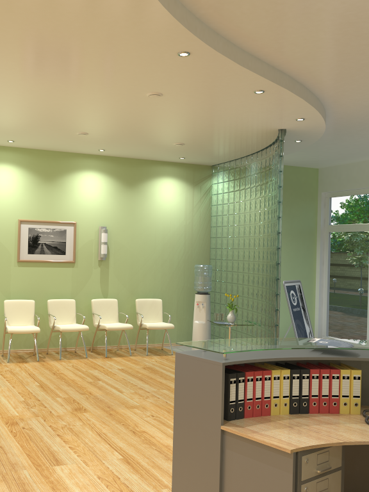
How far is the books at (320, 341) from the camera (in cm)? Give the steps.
Opposite edges: (310, 339), (335, 341)
True span ~ 16.7 cm
Span in the image = sqrt((335 - 310)**2 + (341 - 339)**2) = 25 px
Focal length ~ 570 px
Depth = focal length * true span / span in the image = 570 * 16.7 / 25 = 380.8 cm
